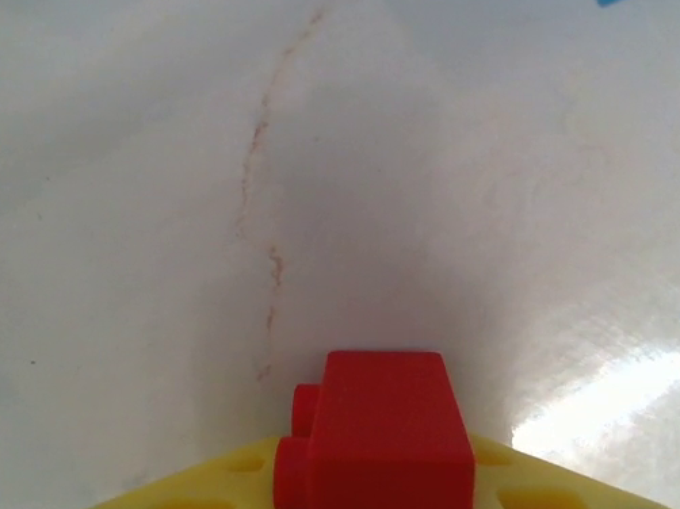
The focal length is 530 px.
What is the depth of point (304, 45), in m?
0.08
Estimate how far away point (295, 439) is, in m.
0.08
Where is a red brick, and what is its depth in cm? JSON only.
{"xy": [381, 447], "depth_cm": 6.2}
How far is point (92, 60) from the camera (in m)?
0.08
